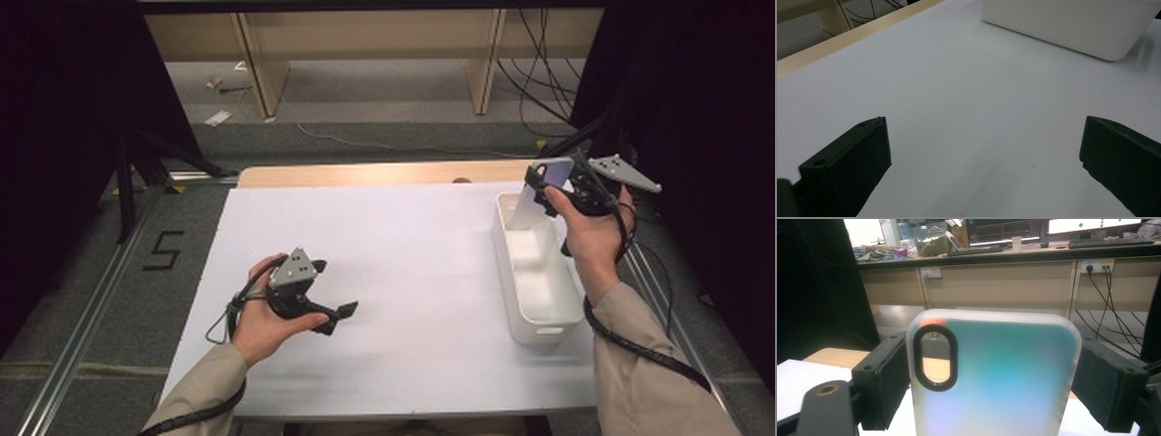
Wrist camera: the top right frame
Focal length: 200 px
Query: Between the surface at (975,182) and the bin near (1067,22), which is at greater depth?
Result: The bin near (1067,22) is deeper.
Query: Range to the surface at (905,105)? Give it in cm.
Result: Depth: 25 cm.
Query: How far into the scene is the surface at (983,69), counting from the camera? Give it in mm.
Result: The surface at (983,69) sits about 302 mm away.
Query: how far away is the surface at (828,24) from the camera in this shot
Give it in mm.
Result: It's roughly 1551 mm from the lens.
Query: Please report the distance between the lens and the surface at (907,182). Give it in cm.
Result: Roughly 18 cm from the viewpoint.
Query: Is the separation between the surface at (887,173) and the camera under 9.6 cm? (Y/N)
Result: N.
